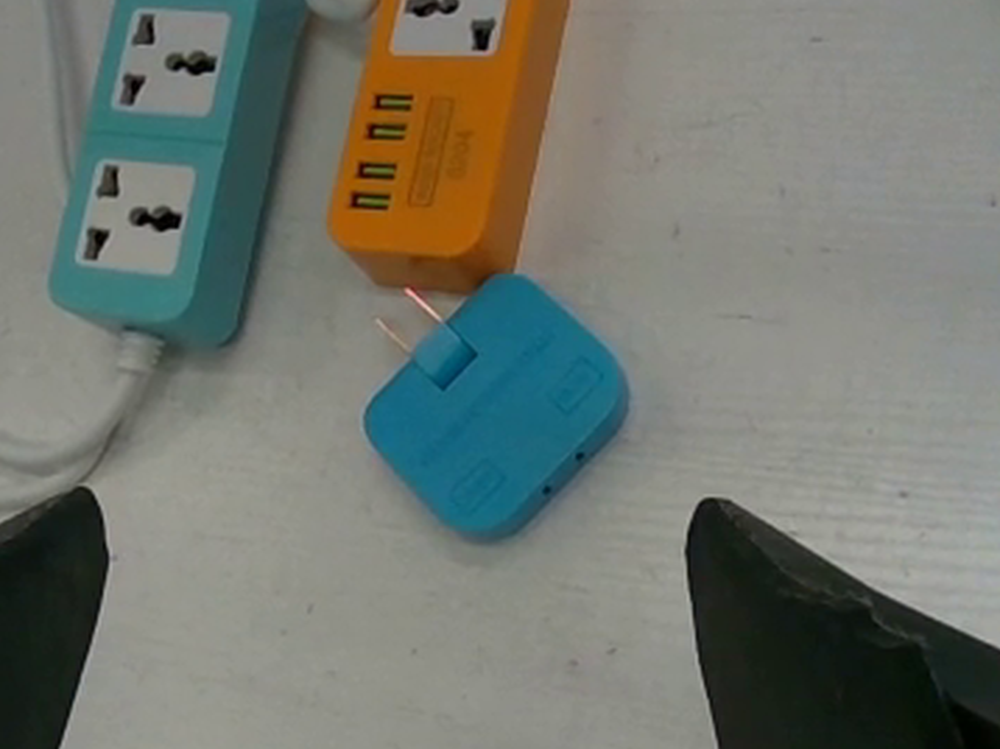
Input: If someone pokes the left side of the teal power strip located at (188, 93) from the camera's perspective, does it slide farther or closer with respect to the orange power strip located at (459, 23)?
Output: closer
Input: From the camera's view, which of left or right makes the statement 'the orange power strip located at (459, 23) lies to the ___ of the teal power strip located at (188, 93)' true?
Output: right
